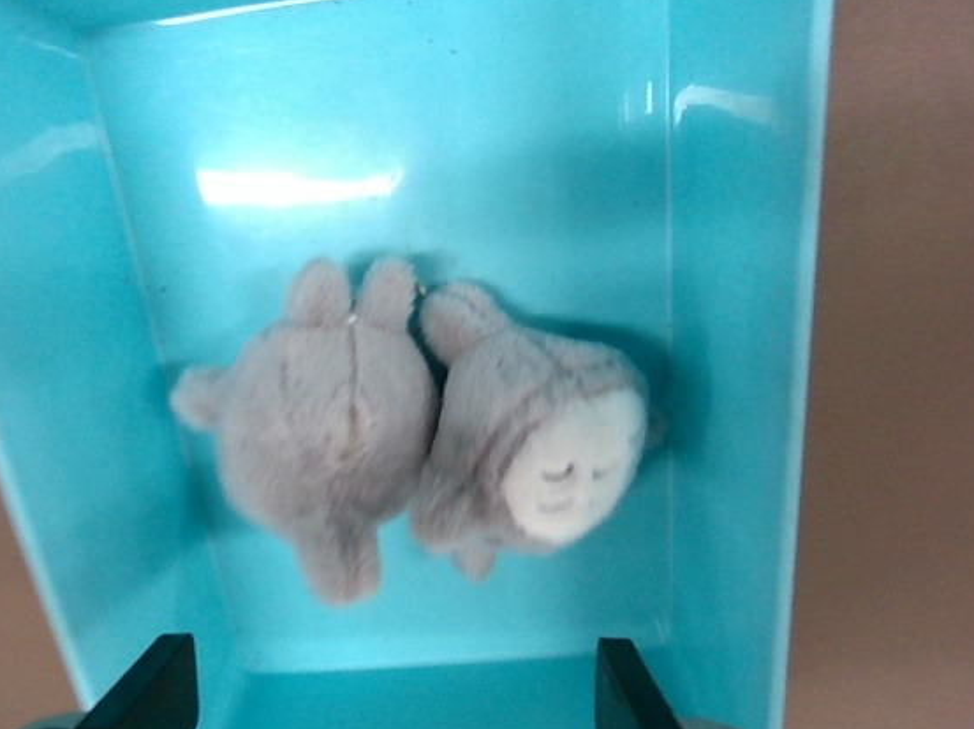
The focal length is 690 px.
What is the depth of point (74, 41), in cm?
24.9
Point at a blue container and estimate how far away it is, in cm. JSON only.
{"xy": [118, 166], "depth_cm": 27.1}
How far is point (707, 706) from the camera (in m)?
0.29
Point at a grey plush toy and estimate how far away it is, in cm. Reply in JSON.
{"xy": [321, 412], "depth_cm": 23.0}
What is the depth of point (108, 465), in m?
0.26
